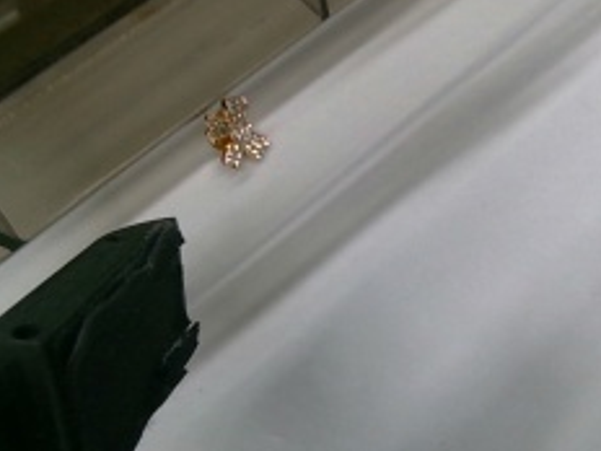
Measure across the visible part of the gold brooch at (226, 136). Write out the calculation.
True span ~ 1.2 cm
Edges: (213, 144), (251, 122)
Span in pixels = sqrt((251 - 213)**2 + (144 - 122)**2) = 44 px
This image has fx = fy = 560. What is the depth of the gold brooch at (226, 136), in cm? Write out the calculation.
Distance from the camera = focal length * true span / span in pixels = 560 * 1.2 / 44 = 15.3 cm
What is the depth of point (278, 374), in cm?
13.0
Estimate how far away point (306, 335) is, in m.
0.133
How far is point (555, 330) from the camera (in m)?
0.130
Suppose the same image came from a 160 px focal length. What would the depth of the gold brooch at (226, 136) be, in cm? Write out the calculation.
Distance from the camera = focal length * true span / span in pixels = 160 * 1.2 / 44 = 4.4 cm
